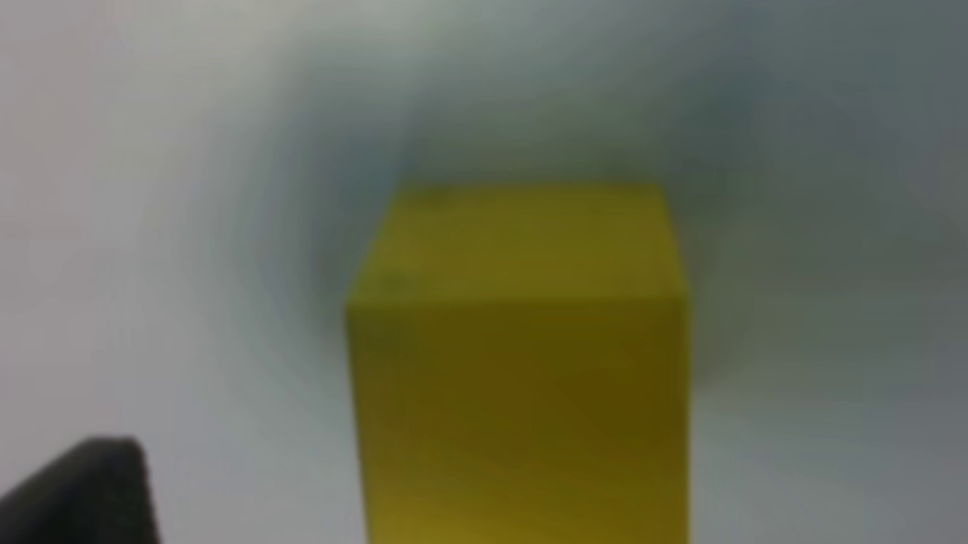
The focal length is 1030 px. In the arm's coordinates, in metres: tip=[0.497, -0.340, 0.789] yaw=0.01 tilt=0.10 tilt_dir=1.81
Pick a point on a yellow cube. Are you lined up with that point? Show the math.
Yellow cube: at (524, 377)
Where the gripper would land: (568, 475)
Error right in the picture ~ -0.006 m
Error up in the picture ~ 0.012 m
Picture right, in the arm's axes = (cos(yaw), sin(yaw)) = (cos(0.01), sin(0.01)) = (1.000, 0.010)
Picture up, in the arm's axes = (-sin(yaw), cos(yaw)) = (-0.010, 1.000)
Move = error right * picture right + error up * picture up = -0.006 * (1.000, 0.010) + 0.012 * (-0.010, 1.000) = (-0.006, 0.012) m
New position = tip + move = (0.497, -0.340) + (-0.006, 0.012) = (0.491, -0.328) m
Length of the move = sqrt((-0.006)**2 + 0.012**2) = 0.013 m
Lined up (within 0.02 m)? 0.013 < 0.02, so yes
